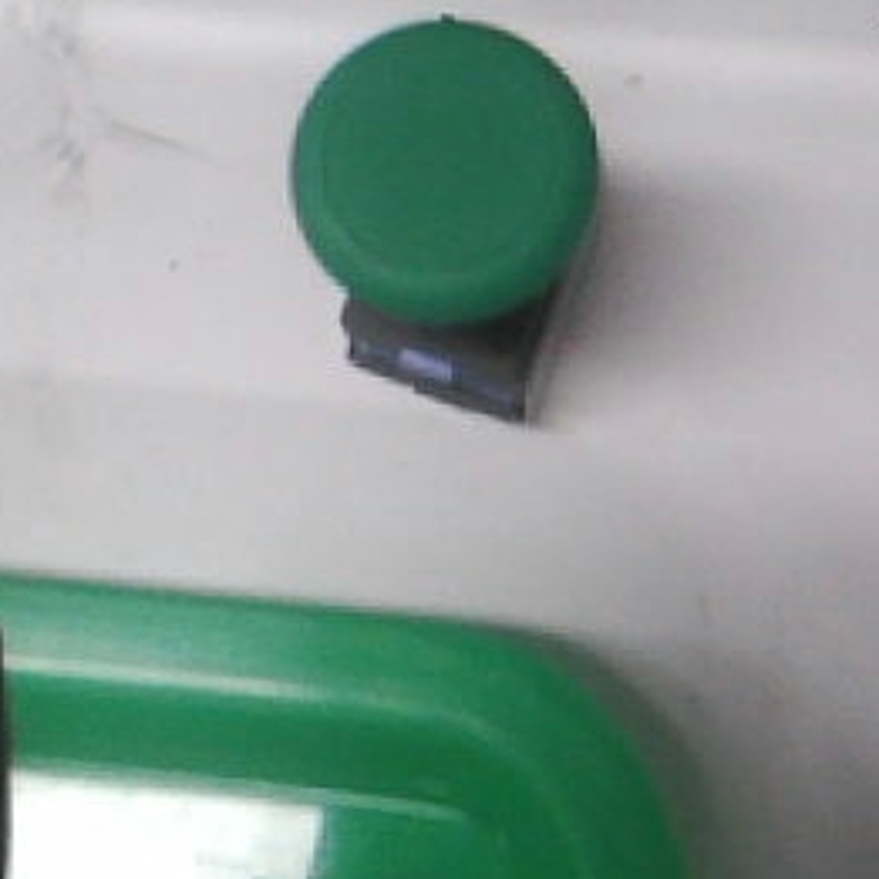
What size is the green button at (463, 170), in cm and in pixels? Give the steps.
True size ≈ 3.7 cm
Opposite edges: (294, 170), (597, 170)
Apparent size = 597 - 294 = 303 px
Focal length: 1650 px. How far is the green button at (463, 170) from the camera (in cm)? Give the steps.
Distance from the camera = focal length * true size / apparent size = 1650 * 3.7 / 303 = 20.1 cm
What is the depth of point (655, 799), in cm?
22.0
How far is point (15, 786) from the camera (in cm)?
24.9
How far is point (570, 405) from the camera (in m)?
0.26
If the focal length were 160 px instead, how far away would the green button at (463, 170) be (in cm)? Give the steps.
Distance from the camera = focal length * true size / apparent size = 160 * 3.7 / 303 = 2.0 cm
